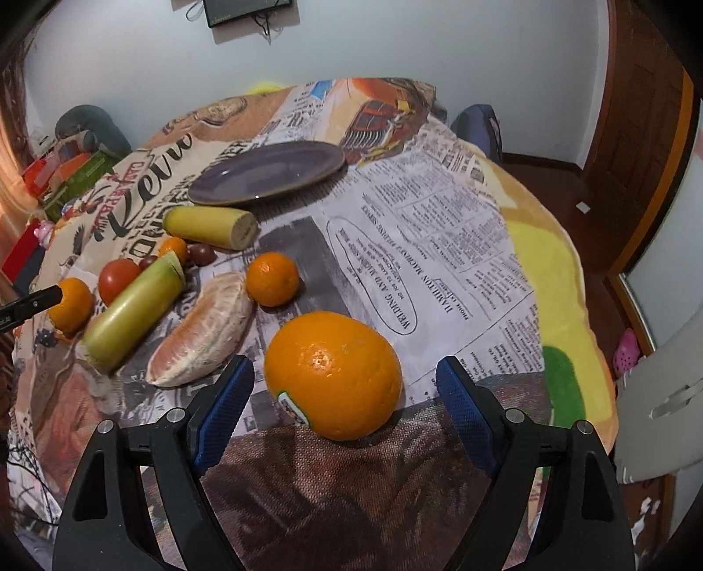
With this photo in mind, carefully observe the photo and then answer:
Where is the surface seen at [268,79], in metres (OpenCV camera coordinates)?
(-0.371, -1.043, 0.998)

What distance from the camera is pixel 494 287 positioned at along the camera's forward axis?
0.17 metres

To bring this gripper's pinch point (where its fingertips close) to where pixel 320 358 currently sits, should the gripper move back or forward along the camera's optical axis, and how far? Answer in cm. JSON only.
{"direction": "back", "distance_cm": 2.2}

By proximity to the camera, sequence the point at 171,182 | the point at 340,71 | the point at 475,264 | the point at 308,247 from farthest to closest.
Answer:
the point at 340,71 → the point at 171,182 → the point at 308,247 → the point at 475,264

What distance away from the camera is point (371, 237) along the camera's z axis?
0.22m

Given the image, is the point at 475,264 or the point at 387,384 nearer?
the point at 387,384

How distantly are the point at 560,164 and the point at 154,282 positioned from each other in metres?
2.28

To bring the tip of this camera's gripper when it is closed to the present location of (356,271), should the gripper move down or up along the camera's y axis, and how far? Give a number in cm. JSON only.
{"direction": "up", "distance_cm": 5.1}

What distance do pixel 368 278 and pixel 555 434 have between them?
0.513 feet

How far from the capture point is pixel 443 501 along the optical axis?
4.06 inches

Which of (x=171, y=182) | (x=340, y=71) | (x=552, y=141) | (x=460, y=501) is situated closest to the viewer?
(x=460, y=501)

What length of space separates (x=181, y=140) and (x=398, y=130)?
0.40 metres

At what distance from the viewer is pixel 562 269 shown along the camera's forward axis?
0.21 m

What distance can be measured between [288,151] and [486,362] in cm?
35.0

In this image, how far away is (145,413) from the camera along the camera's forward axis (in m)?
0.13

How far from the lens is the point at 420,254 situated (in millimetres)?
202

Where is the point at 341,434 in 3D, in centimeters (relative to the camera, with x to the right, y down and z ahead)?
(-0.1, 6.2, 10.7)

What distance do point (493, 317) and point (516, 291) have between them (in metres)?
0.03

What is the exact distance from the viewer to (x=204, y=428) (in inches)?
2.54

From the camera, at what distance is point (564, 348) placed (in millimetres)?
146

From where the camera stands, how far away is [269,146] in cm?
35.8

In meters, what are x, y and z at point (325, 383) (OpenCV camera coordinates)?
(-0.007, 0.036, 0.103)

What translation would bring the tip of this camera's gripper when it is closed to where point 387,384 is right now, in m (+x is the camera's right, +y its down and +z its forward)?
(0.017, 0.003, -0.019)

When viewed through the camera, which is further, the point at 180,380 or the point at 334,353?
the point at 180,380

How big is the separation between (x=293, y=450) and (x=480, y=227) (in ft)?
0.75

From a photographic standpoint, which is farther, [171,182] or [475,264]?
[171,182]

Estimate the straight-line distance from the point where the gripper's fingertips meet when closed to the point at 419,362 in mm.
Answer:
51
